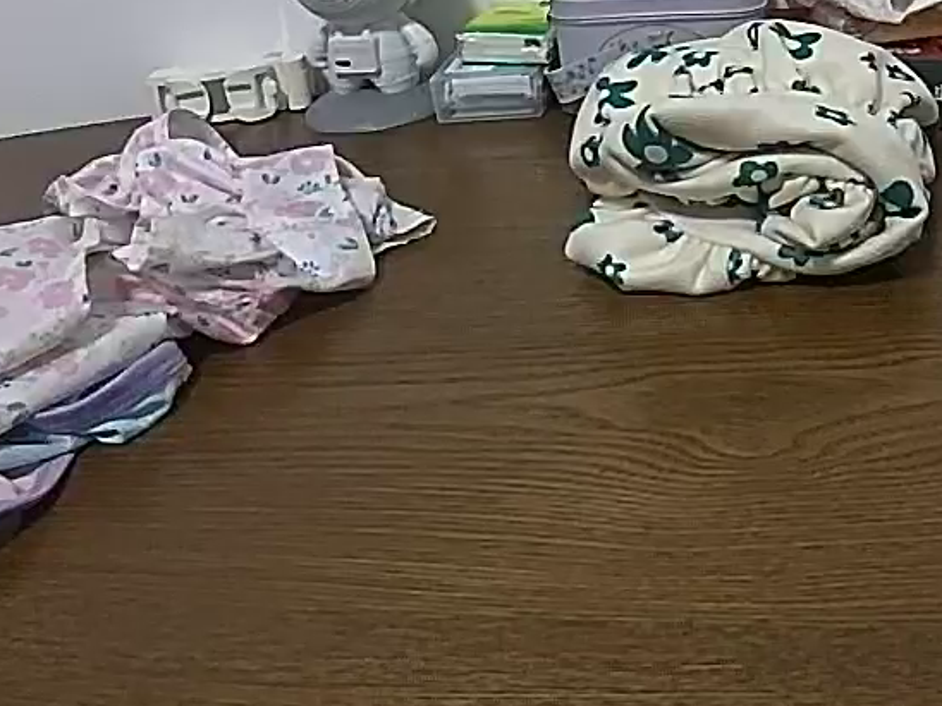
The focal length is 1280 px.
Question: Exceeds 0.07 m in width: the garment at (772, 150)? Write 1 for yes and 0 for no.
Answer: 1

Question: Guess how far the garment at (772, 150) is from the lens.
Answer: ~0.416 m

